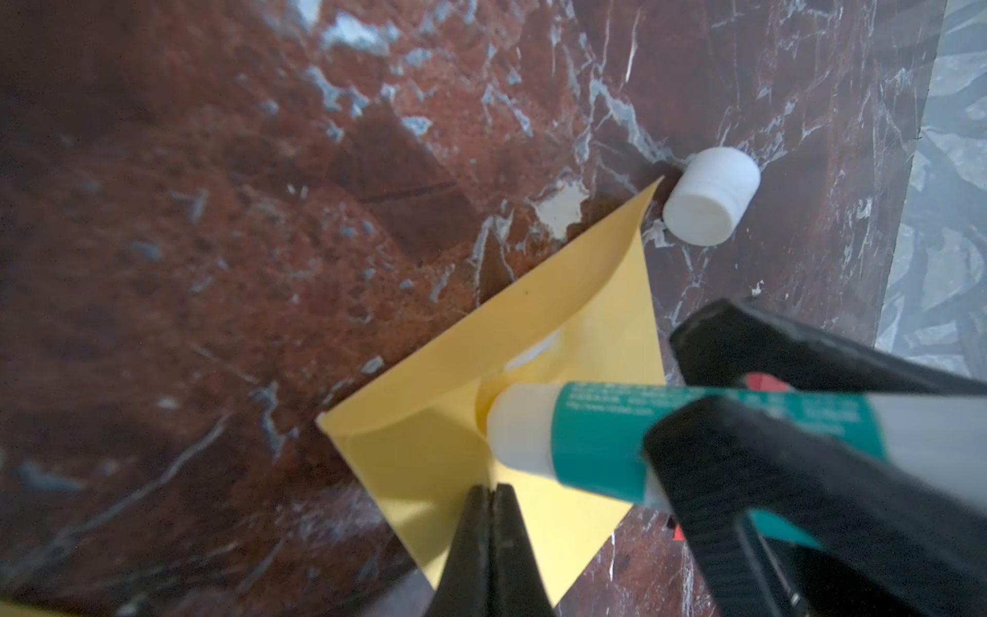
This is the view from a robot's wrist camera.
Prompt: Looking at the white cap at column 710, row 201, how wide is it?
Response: Around 2.3 cm.

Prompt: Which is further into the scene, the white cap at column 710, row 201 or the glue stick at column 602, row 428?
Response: The white cap.

